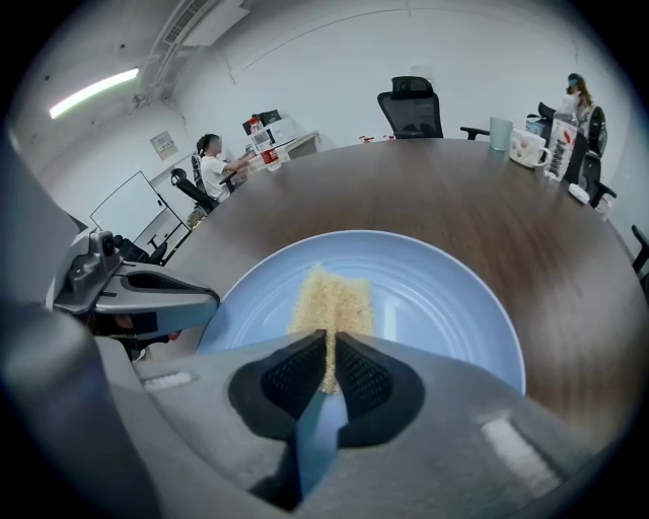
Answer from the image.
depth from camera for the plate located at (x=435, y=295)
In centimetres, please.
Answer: 10.7cm.
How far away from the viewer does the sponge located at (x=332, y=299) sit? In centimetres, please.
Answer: 12.7cm.
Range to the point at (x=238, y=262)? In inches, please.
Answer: 9.5in.
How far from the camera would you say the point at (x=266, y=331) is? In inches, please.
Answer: 5.4in.
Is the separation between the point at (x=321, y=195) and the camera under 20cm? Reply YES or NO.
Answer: NO.
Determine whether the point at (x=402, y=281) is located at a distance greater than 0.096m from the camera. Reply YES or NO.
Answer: YES.
